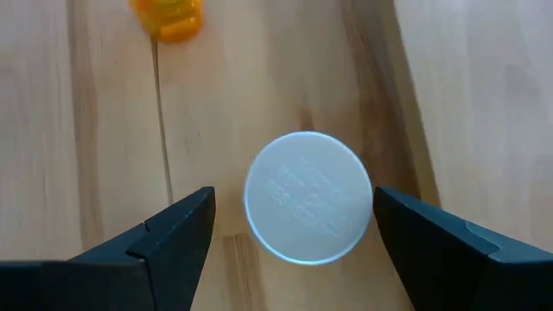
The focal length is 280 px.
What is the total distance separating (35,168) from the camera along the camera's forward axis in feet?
0.468

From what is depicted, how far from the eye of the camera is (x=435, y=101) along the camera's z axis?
0.133 m

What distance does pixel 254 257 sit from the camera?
15.2 centimetres

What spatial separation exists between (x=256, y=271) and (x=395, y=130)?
0.118 metres

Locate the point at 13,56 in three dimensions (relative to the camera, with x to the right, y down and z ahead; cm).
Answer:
(-14.1, -5.4, 15.0)

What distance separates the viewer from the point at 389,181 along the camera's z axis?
170 mm

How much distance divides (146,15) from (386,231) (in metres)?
0.154

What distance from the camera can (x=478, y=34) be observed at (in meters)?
0.141

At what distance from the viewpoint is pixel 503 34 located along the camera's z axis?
14.3 cm

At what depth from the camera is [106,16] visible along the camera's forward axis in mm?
161

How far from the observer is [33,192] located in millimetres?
141

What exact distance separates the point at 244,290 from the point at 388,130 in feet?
0.413

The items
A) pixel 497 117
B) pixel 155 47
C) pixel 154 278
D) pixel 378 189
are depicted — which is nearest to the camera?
pixel 154 278

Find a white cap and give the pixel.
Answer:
[308, 194]

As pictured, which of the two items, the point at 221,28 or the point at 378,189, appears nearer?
the point at 378,189

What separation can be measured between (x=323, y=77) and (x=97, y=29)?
134 millimetres

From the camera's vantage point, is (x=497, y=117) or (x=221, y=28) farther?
(x=221, y=28)

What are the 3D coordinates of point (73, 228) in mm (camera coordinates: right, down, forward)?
(-103, 36, 141)
